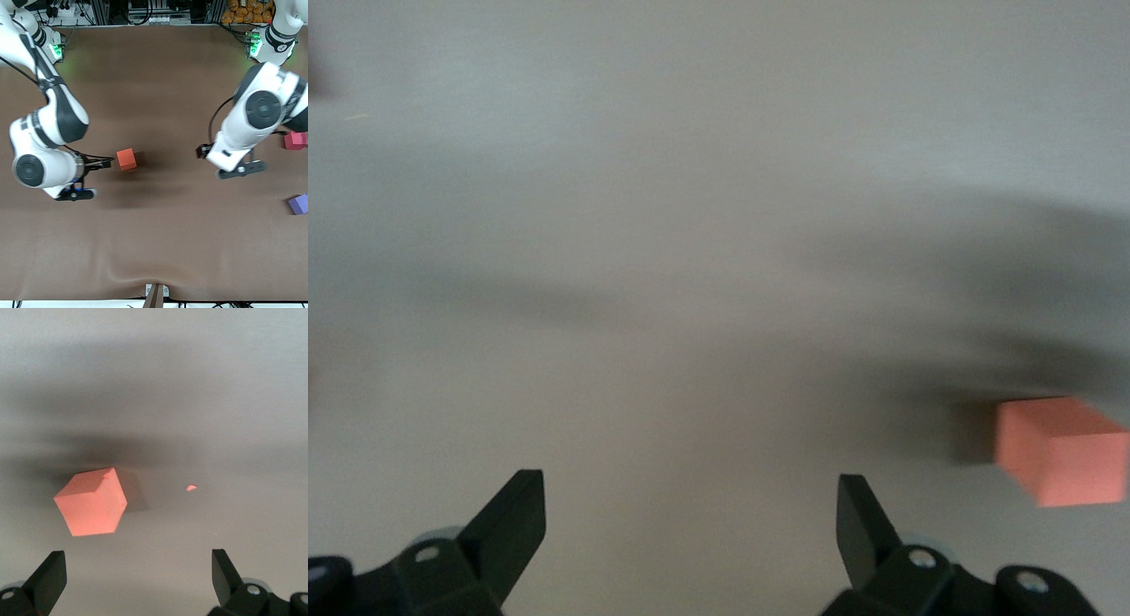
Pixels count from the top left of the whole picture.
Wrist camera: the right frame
Q1. How far do I need to slide sideways to line up with the orange block near (1061,449), in mm? A rough figure will do.
A1. 251 mm to the right

Q2. How far in front of the tool tip does the orange block near (1061,449) sit along the gripper's pointing direction, ignoring sideways offset, in mm? A rough figure will do.
A2. 183 mm

